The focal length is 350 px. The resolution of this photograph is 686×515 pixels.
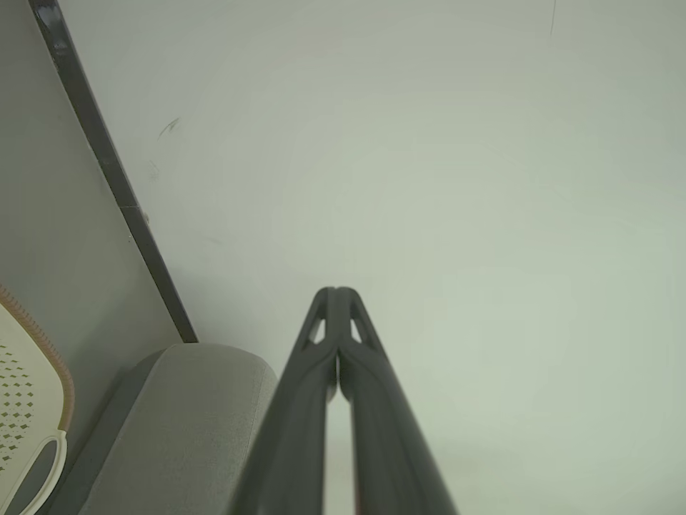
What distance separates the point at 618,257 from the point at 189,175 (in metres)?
0.984

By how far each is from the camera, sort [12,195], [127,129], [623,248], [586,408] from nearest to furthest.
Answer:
[12,195]
[127,129]
[623,248]
[586,408]

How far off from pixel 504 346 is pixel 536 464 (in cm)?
69.5

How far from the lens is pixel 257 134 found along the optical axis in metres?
0.669

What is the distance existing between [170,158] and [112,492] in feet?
1.892

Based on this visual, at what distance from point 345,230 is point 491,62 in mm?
426

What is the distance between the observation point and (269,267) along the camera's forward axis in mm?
843

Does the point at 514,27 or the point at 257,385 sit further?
the point at 257,385

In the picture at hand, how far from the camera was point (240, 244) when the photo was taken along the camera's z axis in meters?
0.808

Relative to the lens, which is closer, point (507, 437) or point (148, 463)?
point (148, 463)

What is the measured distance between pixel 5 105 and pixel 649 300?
1.411 metres

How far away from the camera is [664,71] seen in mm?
592

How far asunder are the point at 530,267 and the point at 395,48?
576mm

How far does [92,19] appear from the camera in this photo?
1.818 ft

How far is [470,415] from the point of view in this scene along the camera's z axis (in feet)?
3.785

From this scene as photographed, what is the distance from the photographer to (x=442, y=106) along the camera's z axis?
64.2 cm

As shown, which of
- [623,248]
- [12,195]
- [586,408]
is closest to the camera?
[12,195]

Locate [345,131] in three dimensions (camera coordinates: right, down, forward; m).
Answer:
(0.005, -0.242, 0.669)

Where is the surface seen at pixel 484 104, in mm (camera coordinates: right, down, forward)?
(263, -284, 637)

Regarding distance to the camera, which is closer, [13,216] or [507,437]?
[13,216]

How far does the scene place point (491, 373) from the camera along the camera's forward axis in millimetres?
1036

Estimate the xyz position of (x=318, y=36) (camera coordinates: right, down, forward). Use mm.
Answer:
(-42, -376, 580)

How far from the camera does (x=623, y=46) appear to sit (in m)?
0.574
